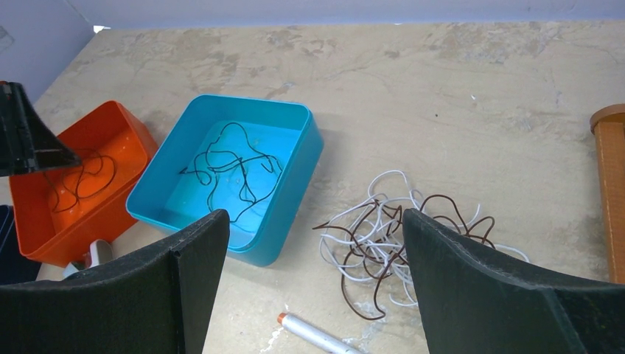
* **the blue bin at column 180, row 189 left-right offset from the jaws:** Left: 18.5 cm
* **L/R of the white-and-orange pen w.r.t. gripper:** Left
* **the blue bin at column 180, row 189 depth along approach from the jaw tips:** 18.1 cm
